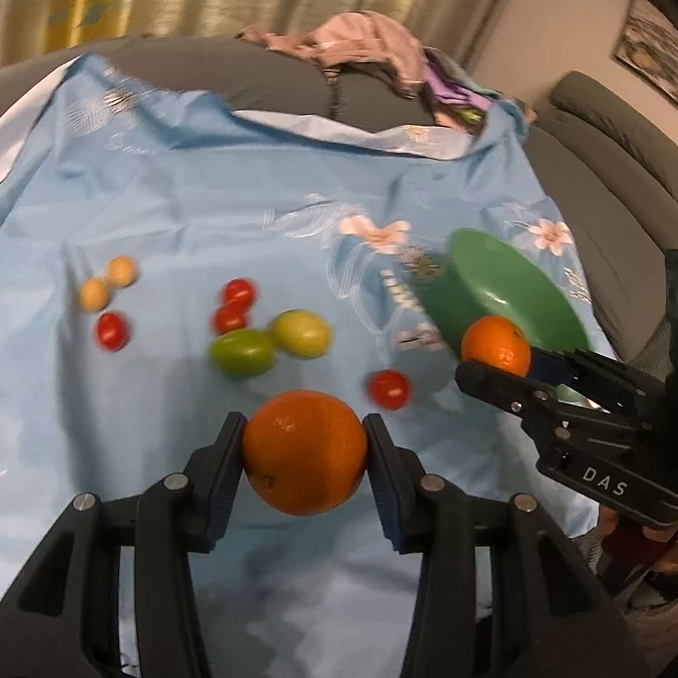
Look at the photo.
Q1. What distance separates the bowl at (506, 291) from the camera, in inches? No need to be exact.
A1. That's 14 inches.

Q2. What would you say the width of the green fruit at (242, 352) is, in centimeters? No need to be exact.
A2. That'd be about 5 centimeters.

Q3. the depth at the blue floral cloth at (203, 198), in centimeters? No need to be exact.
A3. It's roughly 33 centimeters from the lens.

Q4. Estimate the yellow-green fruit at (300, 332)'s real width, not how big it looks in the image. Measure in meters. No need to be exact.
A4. I'd say 0.05 meters.

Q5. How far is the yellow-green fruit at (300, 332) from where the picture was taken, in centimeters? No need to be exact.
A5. 23 centimeters from the camera.

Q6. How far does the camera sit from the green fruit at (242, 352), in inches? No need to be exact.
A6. That's 8 inches.

